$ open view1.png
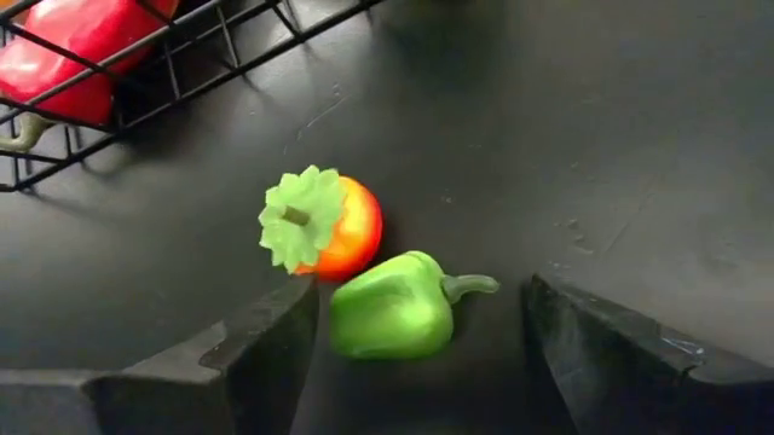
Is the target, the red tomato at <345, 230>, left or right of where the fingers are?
Left.
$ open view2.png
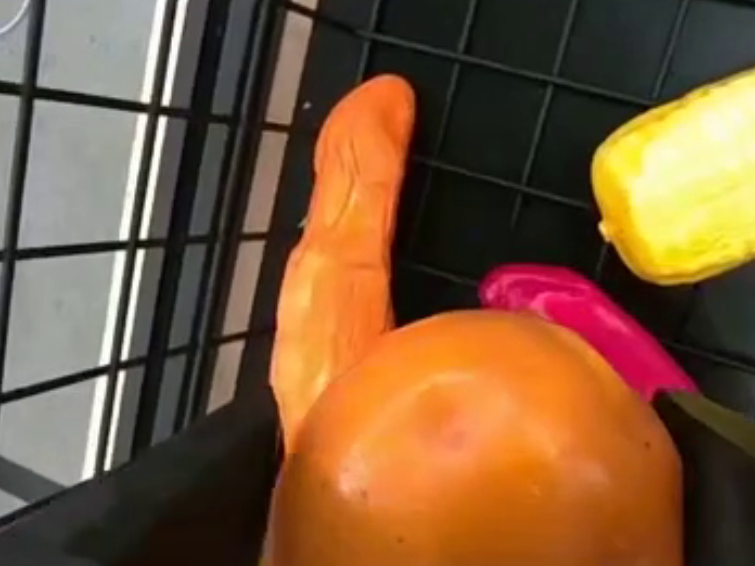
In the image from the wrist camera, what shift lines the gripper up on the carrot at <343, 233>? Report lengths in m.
0.025 meters to the left, 0.012 meters up.
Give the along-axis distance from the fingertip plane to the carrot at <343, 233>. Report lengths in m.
0.067 meters.
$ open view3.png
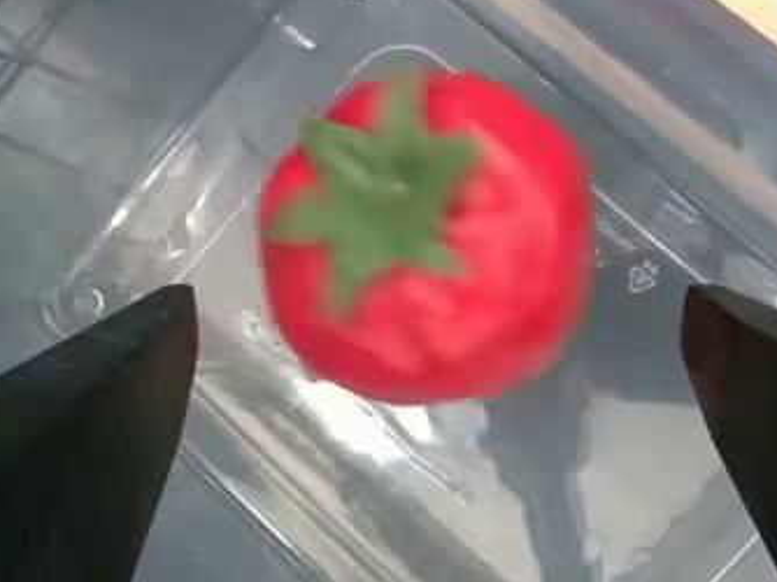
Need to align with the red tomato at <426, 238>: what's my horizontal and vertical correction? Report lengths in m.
0.004 meters to the left, 0.004 meters up.
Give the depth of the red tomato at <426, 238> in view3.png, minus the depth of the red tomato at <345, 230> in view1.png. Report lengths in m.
0.023 meters.
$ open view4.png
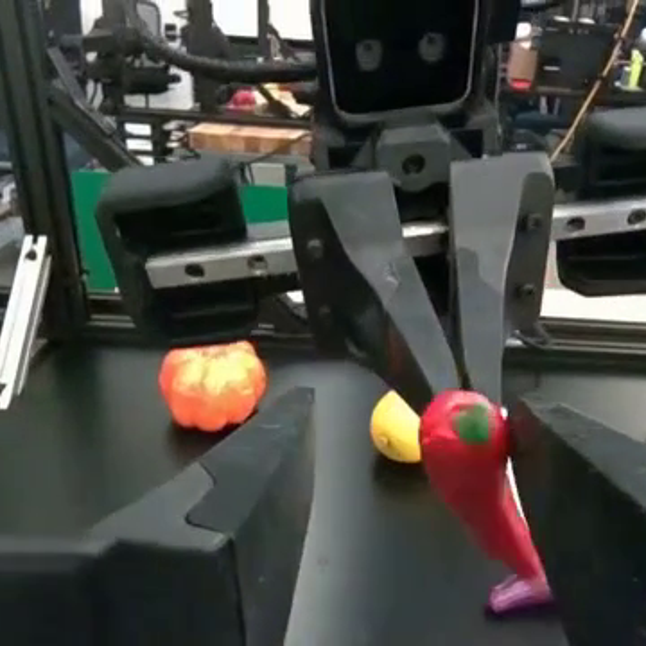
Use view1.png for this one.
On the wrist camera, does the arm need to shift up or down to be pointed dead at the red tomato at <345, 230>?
Up.
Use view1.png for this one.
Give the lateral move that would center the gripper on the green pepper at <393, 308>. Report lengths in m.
0.009 meters to the left.
